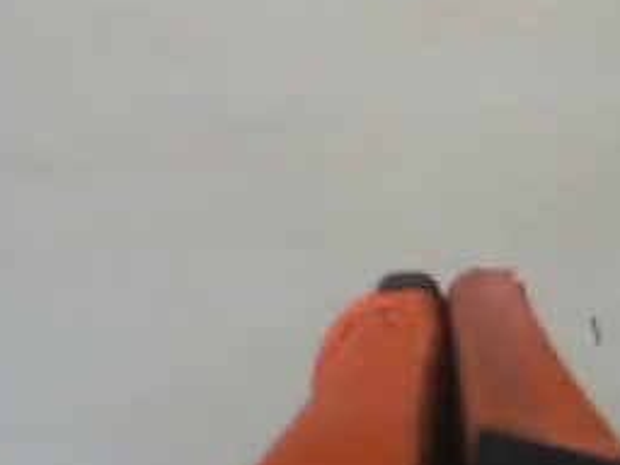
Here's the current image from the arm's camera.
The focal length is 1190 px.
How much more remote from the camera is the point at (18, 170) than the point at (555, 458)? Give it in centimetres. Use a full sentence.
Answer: The depth of the point at (18, 170) exceeds that of the point at (555, 458) by 30.5cm.
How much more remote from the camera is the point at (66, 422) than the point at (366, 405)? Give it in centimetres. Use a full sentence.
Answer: The depth of the point at (66, 422) exceeds that of the point at (366, 405) by 26.9cm.
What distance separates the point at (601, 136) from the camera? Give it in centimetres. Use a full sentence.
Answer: The distance from the camera to the point at (601, 136) is 39.1cm.
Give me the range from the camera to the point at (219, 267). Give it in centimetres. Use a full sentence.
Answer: The camera's distance to the point at (219, 267) comes out to 37.6cm.
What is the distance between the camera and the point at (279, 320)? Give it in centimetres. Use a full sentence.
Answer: The point at (279, 320) lies at roughly 37.0cm from the camera.
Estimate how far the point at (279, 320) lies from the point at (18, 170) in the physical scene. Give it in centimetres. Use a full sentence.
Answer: Taking depth into account, the point at (18, 170) and the point at (279, 320) are 9.6cm apart.
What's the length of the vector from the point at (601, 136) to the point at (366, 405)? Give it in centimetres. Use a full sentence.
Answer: distance from the point at (601, 136) to the point at (366, 405) is roughly 31.6cm
